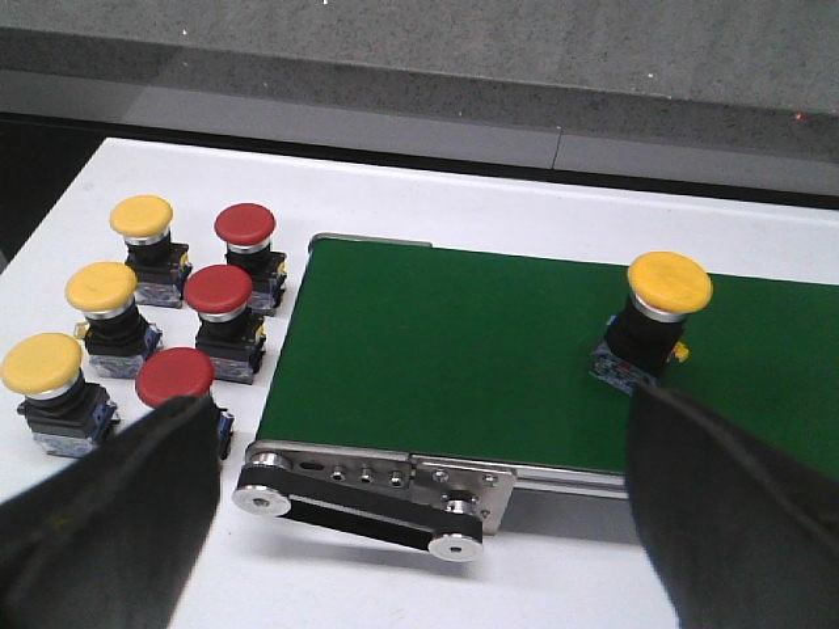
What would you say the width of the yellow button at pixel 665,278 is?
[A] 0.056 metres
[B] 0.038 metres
B

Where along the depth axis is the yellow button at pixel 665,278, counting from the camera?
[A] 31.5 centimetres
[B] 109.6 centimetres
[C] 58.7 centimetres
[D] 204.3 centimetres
A

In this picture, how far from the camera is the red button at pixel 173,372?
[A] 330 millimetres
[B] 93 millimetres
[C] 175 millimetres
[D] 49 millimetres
A

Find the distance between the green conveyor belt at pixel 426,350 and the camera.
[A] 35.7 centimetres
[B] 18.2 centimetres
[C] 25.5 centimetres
A

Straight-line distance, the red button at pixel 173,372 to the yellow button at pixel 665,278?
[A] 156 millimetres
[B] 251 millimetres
B

